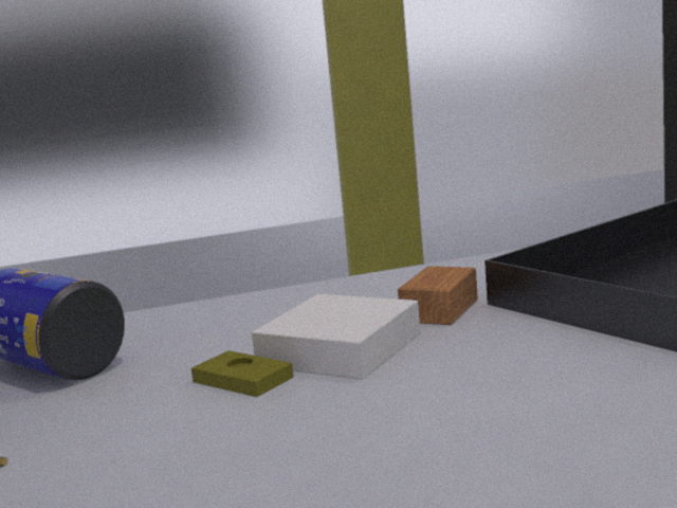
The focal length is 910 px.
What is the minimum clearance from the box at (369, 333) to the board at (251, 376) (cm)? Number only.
0.4
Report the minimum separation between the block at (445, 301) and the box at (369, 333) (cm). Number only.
2.0
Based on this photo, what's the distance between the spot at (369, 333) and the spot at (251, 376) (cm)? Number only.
8.7
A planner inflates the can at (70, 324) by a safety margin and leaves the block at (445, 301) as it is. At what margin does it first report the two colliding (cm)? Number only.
21.5
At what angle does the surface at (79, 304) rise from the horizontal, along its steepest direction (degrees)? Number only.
90
